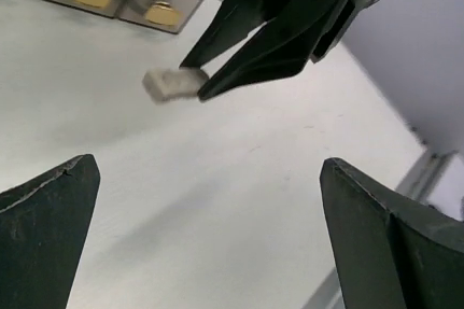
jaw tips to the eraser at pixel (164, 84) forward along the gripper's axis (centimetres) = 11.2
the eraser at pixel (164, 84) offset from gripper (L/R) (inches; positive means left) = 1.3
